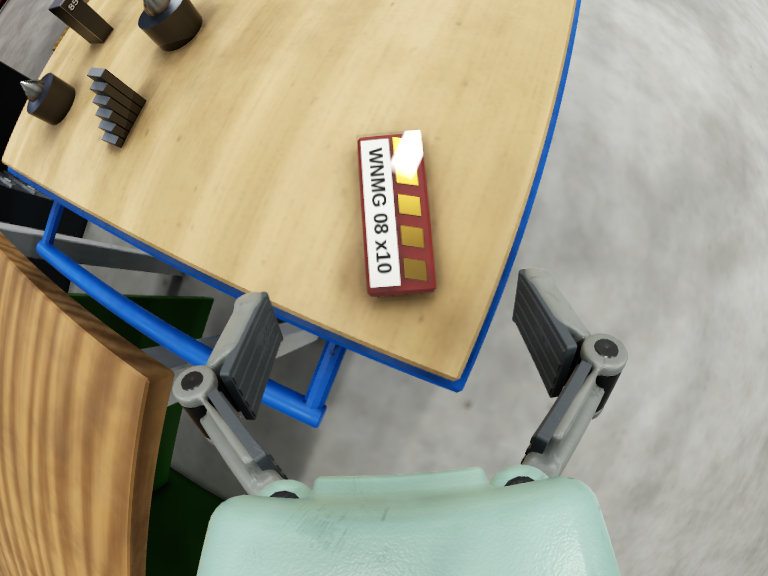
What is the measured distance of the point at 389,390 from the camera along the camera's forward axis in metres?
1.187

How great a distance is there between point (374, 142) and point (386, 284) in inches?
3.43

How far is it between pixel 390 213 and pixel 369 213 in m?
0.012

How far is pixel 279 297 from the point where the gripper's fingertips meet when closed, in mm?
107

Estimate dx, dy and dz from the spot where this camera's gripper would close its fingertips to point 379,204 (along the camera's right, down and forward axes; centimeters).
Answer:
(-0.7, -5.5, 6.4)

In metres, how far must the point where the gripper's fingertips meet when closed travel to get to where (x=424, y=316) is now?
0.079

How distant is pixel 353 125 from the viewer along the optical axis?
0.218 metres

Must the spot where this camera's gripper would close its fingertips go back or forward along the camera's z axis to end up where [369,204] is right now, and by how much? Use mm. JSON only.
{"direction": "forward", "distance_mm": 64}

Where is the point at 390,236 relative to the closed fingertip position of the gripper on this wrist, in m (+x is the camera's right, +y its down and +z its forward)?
(0.000, -0.036, 0.063)

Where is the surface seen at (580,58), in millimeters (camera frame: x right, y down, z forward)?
(897, -1047, 1186)

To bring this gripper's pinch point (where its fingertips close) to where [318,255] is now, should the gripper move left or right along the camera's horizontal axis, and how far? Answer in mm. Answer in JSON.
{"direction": "left", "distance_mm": 45}

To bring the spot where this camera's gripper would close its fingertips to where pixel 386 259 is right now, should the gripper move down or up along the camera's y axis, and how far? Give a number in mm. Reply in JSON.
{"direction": "up", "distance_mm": 23}

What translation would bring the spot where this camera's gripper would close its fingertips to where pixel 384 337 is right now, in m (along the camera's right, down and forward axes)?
(-0.004, 0.024, 0.076)

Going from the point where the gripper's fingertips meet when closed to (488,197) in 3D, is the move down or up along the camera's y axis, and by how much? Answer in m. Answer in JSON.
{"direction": "up", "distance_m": 0.064}

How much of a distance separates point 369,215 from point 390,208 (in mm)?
13

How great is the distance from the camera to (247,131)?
0.222m

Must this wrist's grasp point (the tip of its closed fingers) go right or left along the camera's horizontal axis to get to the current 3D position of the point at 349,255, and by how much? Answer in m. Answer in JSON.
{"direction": "left", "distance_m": 0.025}

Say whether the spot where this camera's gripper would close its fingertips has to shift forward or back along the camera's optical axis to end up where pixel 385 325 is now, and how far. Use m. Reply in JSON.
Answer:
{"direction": "forward", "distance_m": 0.076}

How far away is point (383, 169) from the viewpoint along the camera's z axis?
0.201 m

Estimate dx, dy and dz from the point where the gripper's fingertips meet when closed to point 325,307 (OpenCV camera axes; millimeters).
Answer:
(-40, 6, 79)
